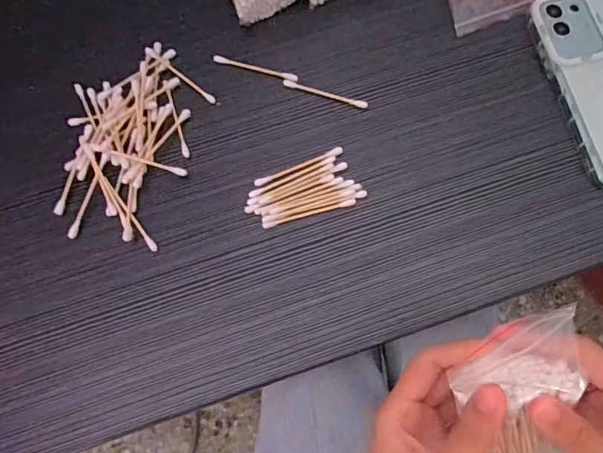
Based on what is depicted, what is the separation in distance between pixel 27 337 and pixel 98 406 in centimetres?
6.8

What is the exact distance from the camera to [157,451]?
2.489 ft

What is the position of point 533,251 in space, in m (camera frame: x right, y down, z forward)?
(0.169, 0.018, 0.297)

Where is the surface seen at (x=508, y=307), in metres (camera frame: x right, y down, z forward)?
(0.376, 0.147, 0.740)

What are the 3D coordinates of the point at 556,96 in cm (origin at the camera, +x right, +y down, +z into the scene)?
(20.0, -10.2, 32.6)

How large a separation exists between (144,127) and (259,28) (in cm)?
12.4

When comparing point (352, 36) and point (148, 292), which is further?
point (352, 36)

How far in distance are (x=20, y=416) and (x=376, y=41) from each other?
37.4cm

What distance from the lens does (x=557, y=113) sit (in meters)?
0.32

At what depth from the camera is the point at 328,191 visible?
0.33 metres

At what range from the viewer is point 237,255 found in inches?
12.84

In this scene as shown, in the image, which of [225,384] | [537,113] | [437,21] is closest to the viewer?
[225,384]

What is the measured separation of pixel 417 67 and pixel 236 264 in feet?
0.69

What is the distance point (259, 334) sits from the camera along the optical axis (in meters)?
0.31

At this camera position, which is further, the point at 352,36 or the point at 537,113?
the point at 352,36

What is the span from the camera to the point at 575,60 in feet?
1.06

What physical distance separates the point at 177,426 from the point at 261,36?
0.66 metres

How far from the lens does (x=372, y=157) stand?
0.33 m

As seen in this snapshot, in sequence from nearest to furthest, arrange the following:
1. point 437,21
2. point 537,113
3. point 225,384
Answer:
point 225,384
point 537,113
point 437,21

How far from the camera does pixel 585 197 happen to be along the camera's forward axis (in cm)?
30.0

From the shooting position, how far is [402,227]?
0.31 metres

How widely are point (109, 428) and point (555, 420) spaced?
274mm

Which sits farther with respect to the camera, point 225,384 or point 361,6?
point 361,6
